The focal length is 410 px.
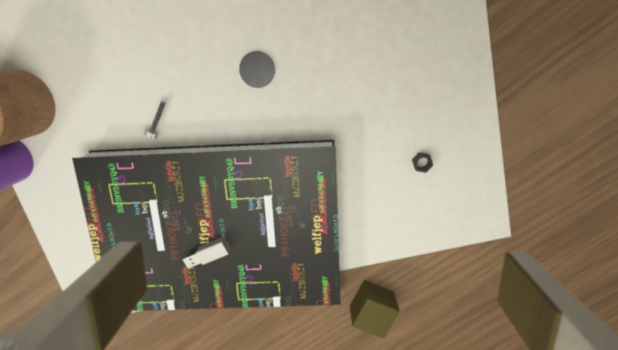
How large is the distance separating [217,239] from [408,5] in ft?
0.685

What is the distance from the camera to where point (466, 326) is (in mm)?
343

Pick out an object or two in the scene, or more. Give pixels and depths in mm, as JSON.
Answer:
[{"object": "plug", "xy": [208, 252], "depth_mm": 289}, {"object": "block", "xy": [373, 309], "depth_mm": 308}, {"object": "bolt", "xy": [157, 117], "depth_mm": 289}, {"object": "nut", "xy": [427, 165], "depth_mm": 297}, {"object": "coin", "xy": [257, 69], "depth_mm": 281}, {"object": "book", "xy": [212, 203], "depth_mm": 290}]

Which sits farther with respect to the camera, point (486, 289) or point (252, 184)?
point (486, 289)

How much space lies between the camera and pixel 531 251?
321 mm

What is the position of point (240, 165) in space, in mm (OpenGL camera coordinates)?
(-47, 6, -281)

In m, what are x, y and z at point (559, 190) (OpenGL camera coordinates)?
(0.188, -0.012, -0.306)

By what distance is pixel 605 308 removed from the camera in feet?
1.098

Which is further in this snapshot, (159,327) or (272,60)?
(159,327)

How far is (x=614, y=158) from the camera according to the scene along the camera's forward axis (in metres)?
0.298

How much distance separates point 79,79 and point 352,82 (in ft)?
0.632

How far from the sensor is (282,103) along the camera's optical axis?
290 millimetres

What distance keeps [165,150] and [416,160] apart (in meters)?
0.182

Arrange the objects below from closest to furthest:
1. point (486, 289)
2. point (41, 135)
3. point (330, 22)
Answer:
point (330, 22)
point (41, 135)
point (486, 289)

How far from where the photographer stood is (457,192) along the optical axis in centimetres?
30.7

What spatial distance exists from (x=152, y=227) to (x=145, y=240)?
1.2cm

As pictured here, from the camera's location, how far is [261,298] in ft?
1.024

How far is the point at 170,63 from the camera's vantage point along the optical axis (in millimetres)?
283
